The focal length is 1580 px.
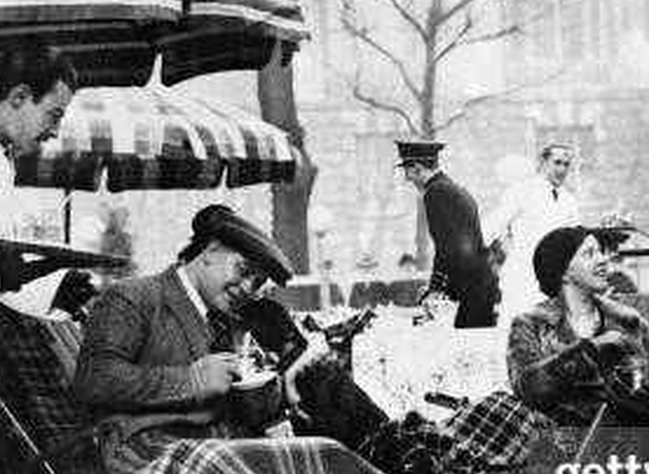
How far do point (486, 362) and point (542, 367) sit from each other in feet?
5.60

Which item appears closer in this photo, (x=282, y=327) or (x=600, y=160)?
(x=282, y=327)

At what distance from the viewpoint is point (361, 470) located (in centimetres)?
335

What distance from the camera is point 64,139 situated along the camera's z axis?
19.4ft

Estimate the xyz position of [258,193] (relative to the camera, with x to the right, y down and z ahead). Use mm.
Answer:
(-589, -388, 14297)

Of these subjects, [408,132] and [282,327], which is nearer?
[282,327]

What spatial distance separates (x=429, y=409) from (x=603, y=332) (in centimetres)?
167

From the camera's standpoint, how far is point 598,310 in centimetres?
406

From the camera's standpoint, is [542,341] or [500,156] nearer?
[542,341]

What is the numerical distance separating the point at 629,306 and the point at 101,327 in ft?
5.33

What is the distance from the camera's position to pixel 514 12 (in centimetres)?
1087

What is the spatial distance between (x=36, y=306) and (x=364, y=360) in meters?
2.08

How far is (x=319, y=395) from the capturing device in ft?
12.1

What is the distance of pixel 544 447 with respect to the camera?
379 centimetres

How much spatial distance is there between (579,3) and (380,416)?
5999mm

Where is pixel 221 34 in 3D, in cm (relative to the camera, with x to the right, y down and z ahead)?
(-33, -65, 517)

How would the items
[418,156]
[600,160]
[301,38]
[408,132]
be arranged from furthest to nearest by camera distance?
[408,132], [600,160], [418,156], [301,38]

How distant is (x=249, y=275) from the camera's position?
334 cm

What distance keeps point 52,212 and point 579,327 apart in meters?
1.36

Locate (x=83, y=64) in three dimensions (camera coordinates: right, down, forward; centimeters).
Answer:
(-79, -57, 529)

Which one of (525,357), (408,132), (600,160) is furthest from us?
(408,132)

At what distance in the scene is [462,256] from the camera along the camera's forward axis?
6525 mm

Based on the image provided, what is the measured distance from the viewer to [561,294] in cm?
402
